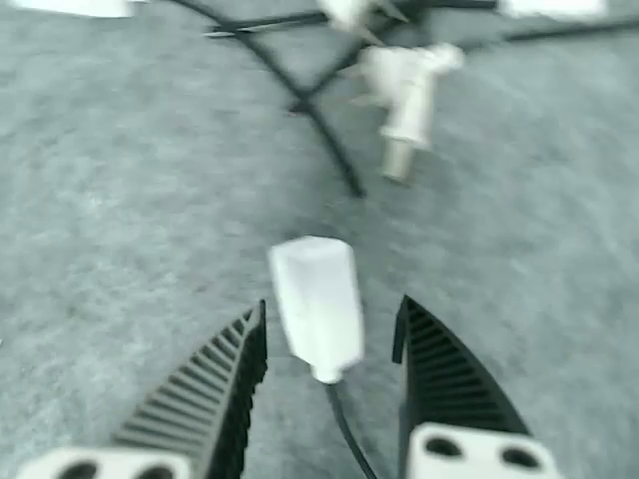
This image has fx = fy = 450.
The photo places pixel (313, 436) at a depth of eighteen centimetres.
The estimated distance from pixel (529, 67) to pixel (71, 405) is twenty-one centimetres.
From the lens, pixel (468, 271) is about seventeen centimetres away.
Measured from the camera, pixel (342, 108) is seventeen centimetres away.
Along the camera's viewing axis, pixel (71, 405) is eighteen centimetres out.
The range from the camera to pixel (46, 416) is eighteen centimetres.
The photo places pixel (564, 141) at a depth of seventeen centimetres.
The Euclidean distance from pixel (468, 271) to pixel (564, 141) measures six centimetres.
